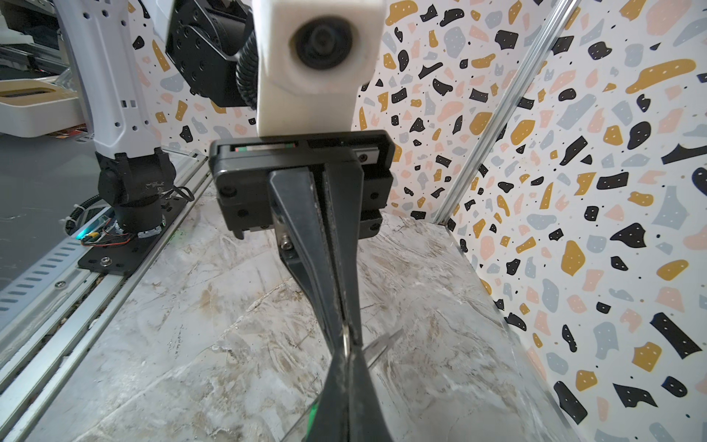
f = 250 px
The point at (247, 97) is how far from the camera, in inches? I'd say 7.5 in.
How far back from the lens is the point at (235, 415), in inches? Depth: 11.6 in.
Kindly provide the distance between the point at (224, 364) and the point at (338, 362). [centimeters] The distance is about 32.5 cm.
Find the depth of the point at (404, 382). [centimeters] The camera is 38.6 cm from the point at (404, 382).
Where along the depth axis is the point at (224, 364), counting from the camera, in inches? It's about 13.0 in away.
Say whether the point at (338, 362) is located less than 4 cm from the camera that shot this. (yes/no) no
